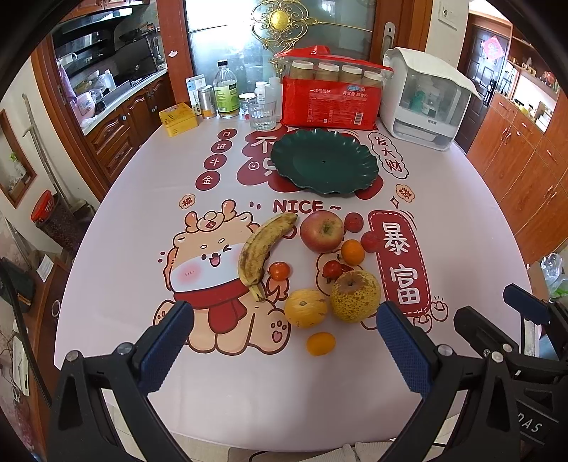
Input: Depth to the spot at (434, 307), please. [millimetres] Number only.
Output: 279
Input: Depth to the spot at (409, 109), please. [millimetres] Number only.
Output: 445
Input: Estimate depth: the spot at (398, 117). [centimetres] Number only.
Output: 48.0
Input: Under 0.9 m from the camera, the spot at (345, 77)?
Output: yes
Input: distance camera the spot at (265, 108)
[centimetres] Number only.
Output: 48.4
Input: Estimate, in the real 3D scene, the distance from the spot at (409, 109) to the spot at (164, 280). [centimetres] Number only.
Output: 69.6
